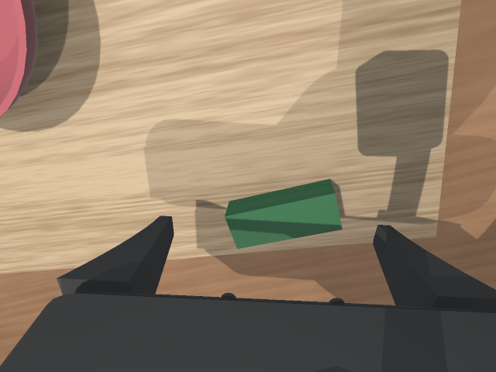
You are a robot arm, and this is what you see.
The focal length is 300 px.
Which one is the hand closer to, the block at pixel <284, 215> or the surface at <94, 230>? That's the block at pixel <284, 215>.
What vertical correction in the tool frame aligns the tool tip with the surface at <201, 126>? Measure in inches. Approximately 1.7 in up.
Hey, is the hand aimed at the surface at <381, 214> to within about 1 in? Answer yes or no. no
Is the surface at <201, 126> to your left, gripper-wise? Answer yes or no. yes
